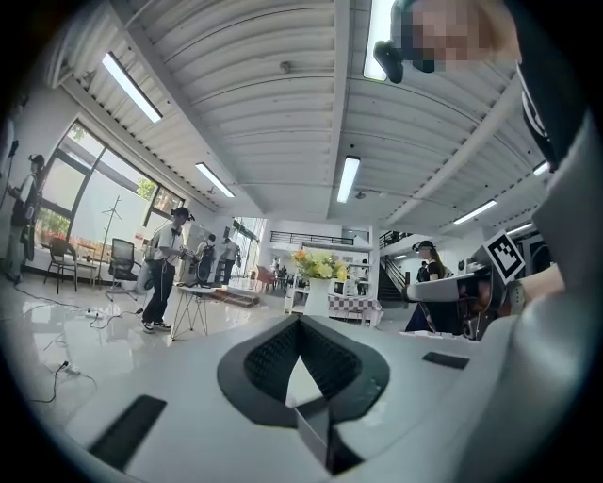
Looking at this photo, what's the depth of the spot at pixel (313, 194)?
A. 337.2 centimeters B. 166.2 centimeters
A.
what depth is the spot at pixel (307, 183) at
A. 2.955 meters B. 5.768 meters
A.
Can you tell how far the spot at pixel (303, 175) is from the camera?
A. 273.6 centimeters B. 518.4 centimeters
A.
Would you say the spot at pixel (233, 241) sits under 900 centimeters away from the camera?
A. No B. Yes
B.
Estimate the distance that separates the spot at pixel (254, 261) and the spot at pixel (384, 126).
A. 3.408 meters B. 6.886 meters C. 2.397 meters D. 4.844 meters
D.
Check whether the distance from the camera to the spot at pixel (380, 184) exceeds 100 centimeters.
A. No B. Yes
B.
